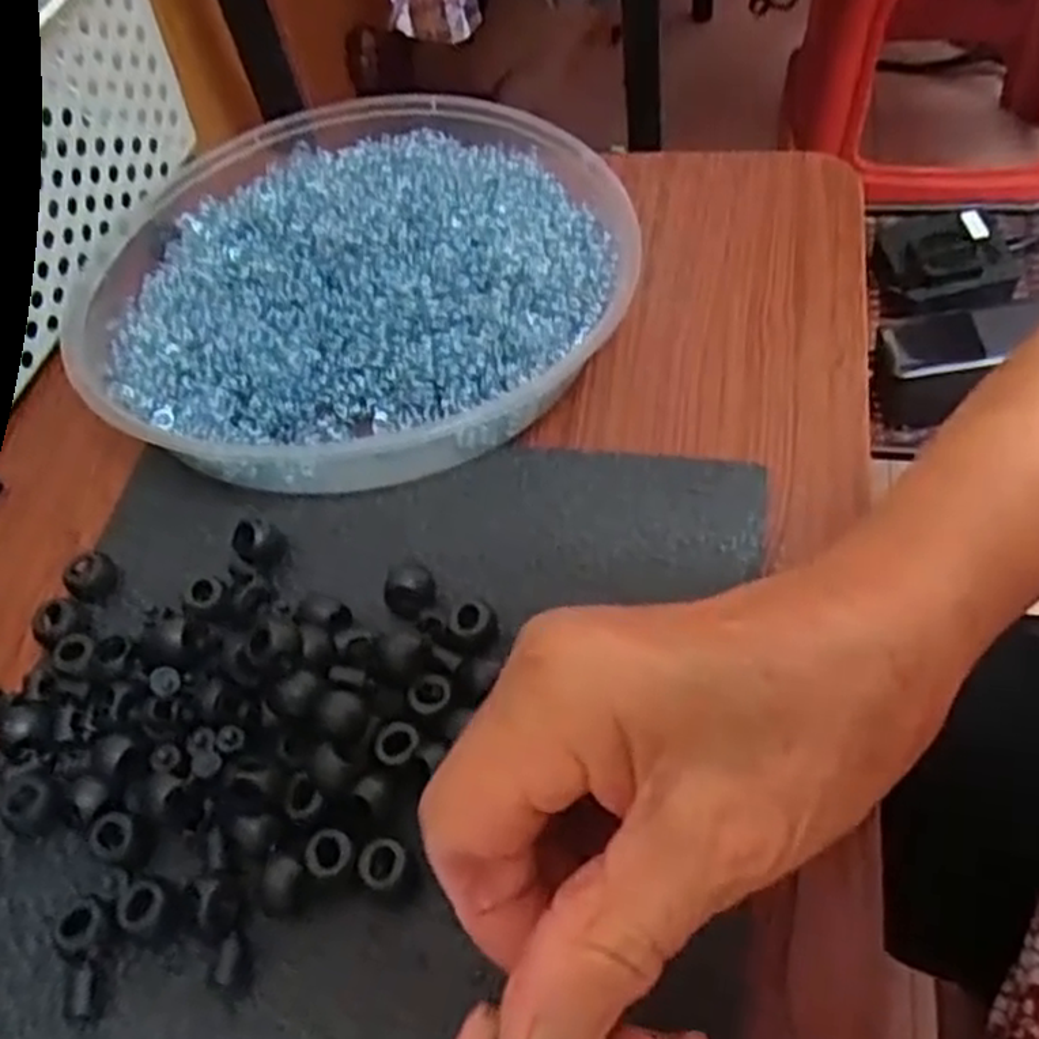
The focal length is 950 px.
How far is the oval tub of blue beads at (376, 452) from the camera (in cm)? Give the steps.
Endpoints: (72, 388), (631, 203)
True size ≈ 25.2 cm
Size in the image = √((631 − 72)² + (388 − 203)²) = 589 px
Depth = focal length × true size / size in the image = 950 × 25.2 / 589 = 40.6 cm
